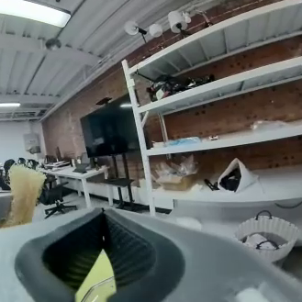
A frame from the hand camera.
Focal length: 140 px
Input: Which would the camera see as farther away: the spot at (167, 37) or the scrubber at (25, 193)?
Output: The spot at (167, 37).
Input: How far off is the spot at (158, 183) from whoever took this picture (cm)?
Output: ~166.4 cm.
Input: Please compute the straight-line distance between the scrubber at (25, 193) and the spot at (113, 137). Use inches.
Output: ~69.7 in.
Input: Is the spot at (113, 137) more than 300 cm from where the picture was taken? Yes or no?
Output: No.
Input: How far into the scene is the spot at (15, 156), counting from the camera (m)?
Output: ~3.052 m.
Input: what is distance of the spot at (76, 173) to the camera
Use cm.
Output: ~215.5 cm.
